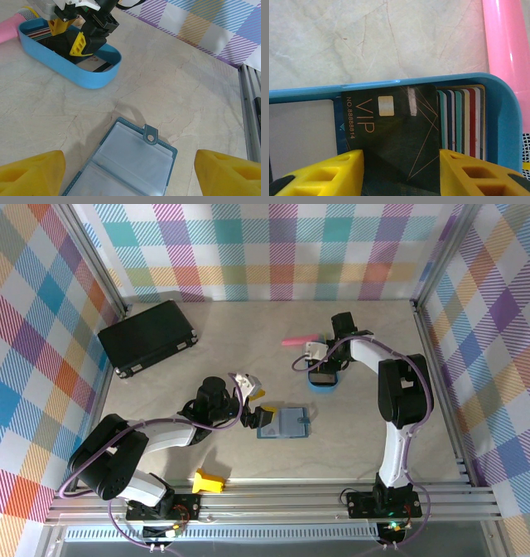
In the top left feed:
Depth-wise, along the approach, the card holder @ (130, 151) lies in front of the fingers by 3.7 inches.
